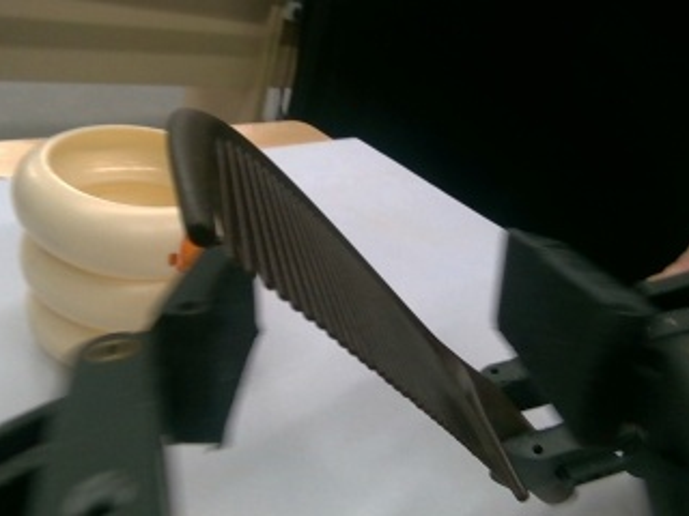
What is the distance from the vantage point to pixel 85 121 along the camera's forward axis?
6.083 feet

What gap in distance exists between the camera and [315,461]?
227 mm

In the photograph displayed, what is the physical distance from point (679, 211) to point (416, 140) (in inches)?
25.66

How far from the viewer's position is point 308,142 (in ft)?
1.81

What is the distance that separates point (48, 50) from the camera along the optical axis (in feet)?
4.30

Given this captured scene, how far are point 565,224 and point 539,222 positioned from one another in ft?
0.20

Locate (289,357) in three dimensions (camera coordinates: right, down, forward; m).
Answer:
(-0.033, 0.059, 0.276)

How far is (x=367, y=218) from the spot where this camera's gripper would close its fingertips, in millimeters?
331

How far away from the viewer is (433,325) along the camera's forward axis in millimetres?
338

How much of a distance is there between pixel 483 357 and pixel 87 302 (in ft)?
0.81

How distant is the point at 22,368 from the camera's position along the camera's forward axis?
0.722 ft

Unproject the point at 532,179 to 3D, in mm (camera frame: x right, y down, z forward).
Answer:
(460, -192, 1154)

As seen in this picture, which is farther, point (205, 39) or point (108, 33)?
point (205, 39)

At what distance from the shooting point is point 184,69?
1.62m

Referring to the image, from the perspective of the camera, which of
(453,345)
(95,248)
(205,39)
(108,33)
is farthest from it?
(205,39)

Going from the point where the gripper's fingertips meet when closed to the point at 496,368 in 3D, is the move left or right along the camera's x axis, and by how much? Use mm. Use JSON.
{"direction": "right", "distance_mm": 51}

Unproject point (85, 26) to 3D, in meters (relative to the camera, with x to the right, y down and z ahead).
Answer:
(-0.763, -0.680, 1.342)

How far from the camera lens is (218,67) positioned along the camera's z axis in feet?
5.58

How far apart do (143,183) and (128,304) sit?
0.08m

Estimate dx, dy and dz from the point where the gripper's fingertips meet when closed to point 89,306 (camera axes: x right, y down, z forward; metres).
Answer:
(-0.116, 0.019, 0.085)

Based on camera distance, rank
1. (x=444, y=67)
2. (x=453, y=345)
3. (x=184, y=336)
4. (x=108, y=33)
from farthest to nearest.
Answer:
1. (x=108, y=33)
2. (x=444, y=67)
3. (x=453, y=345)
4. (x=184, y=336)

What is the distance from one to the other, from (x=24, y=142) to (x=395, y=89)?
108.6 centimetres

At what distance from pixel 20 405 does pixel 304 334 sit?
0.498ft

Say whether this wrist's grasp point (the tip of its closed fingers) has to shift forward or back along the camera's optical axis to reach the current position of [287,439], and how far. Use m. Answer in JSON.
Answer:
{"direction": "forward", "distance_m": 0.120}

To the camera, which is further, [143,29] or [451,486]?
[143,29]

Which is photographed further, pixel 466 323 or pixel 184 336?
pixel 466 323

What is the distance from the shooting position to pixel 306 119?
156.5cm
